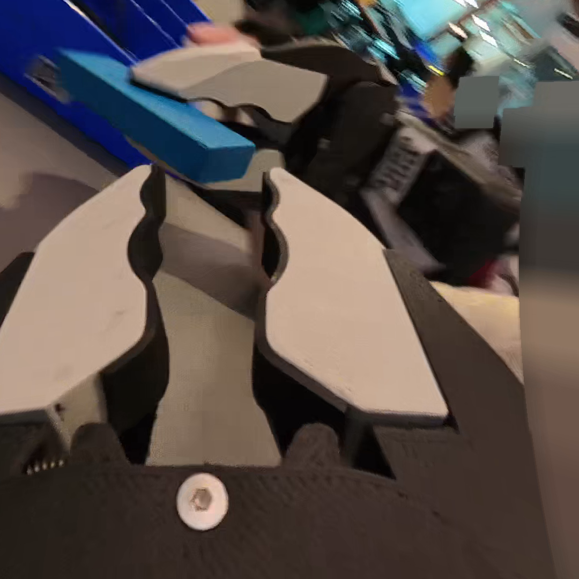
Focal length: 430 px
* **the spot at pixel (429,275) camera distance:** 21.3 centimeters.
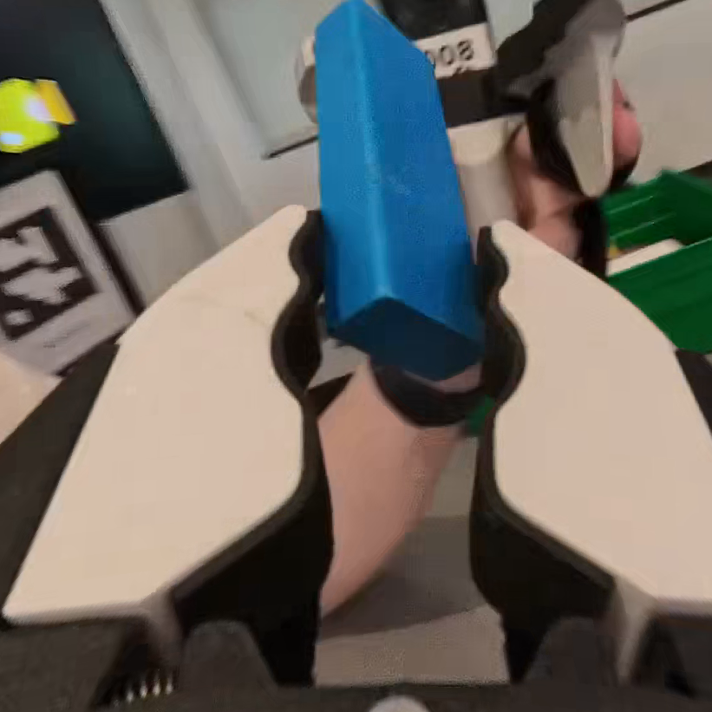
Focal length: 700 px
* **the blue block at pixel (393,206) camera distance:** 12.4 centimeters.
